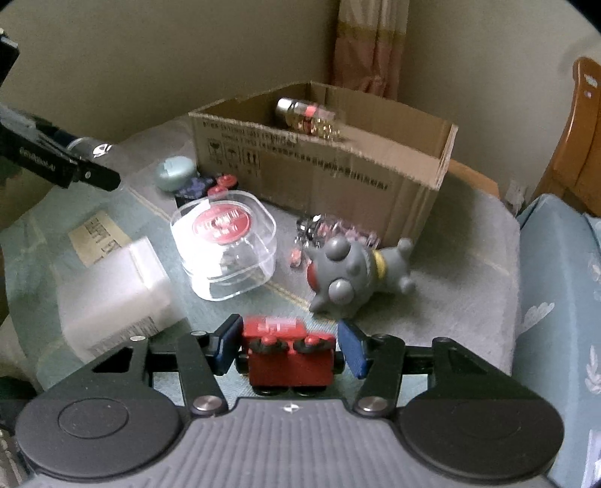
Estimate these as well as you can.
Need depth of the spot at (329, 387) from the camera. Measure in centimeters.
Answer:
16
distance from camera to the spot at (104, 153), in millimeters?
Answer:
188
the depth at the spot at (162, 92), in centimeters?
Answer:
43
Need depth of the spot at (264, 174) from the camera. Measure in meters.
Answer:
0.25
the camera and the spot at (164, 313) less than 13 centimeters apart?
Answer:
No.
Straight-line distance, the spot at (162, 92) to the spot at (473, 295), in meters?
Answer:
0.59
